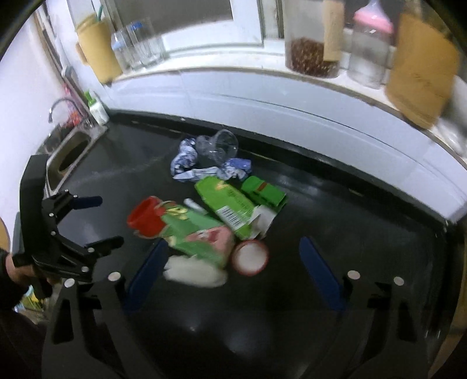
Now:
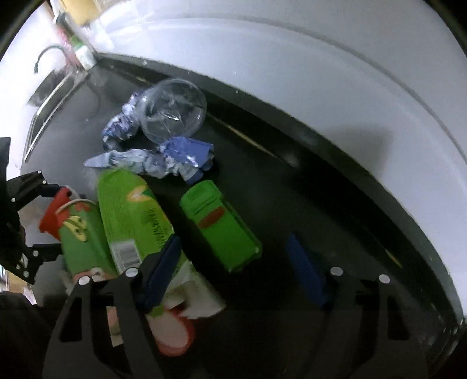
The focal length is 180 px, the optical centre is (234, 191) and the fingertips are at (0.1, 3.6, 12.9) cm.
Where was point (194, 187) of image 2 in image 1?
[249, 178]
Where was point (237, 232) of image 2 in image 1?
[275, 189]
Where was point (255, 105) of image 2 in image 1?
[265, 139]
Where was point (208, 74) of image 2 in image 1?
[235, 126]
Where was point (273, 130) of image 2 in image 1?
[276, 148]
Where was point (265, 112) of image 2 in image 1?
[271, 141]
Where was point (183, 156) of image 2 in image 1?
[239, 166]
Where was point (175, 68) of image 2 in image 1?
[211, 123]
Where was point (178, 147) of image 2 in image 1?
[236, 162]
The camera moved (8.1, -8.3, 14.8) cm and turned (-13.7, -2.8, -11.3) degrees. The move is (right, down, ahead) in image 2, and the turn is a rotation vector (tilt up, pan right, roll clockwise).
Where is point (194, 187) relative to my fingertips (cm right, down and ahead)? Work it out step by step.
Same point in image 1: (249, 178)
Lens distortion: small
With the camera's turn undone = (249, 178) rotated by (13.7, 2.8, 11.3) degrees = (266, 138)
Parallax in x = 266 − 194 = 72 px
Pixels from centre = 266 − 234 = 32 px
Depth = (focal length × move right − pixels from centre × move ahead) / parallax = (180 × 8.1 − 32 × 14.8) / 72 = (1458 − 473.6) / 72 = 984.4 / 72 = 13.7 cm
Right of the camera = (x − centre x) × depth / focal length = (194 − 234) × 13.7 / 180 = -3.0 cm
Down from the camera = (y − centre y) × depth / focal length = (187 − 191) × 13.7 / 180 = -0.3 cm
From the fingertips = (right, down, depth) − fingertips = (-3.0, -0.3, 13.7) − (0.1, 3.6, 12.9) = (-3.1, -3.9, 0.8) cm
Between the fingers? no
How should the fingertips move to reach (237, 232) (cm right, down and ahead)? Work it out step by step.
Same point in image 1: (275, 189)
Lens distortion: small
With the camera's turn undone = (275, 189) rotated by (13.7, 2.8, 11.3) degrees = (289, 154)
Parallax in y = 154 − 232 = -78 px
Pixels from centre = 154 − 191 = -37 px
Depth = (focal length × move down − pixels from centre × move ahead) / parallax = (180 × (-8.3) − (-37) × 14.8) / (-78) = (-1494 − (-547.6)) / (-78) = -946.4 / (-78) = 12.1 cm
Right of the camera = (x − centre x) × depth / focal length = (237 − 234) × 12.1 / 180 = 0.2 cm
Down from the camera = (y − centre y) × depth / focal length = (232 − 191) × 12.1 / 180 = 2.8 cm
From the fingertips = (right, down, depth) − fingertips = (0.2, 2.8, 12.1) − (0.1, 3.6, 12.9) = (0.1, -0.8, -0.8) cm
Between the fingers? maybe
